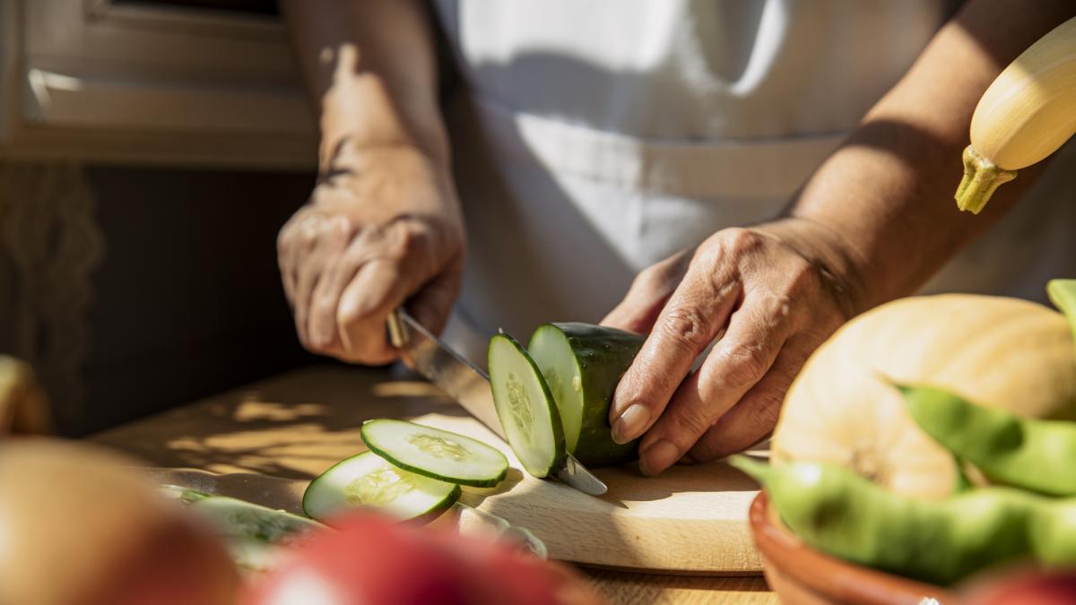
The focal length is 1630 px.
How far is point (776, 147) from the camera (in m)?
0.948
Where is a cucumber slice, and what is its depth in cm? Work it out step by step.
Location: (377, 490)
Endpoints: (307, 487), (458, 493)
Span in pixels = √((458 - 307)² + (493 - 487)²) = 151 px
Physical span ≈ 6.4 cm
Distance from the camera = focal length · physical span / span in pixels = 1630 · 6.4 / 151 = 69.1 cm
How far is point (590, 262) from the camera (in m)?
1.020
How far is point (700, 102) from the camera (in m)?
0.943
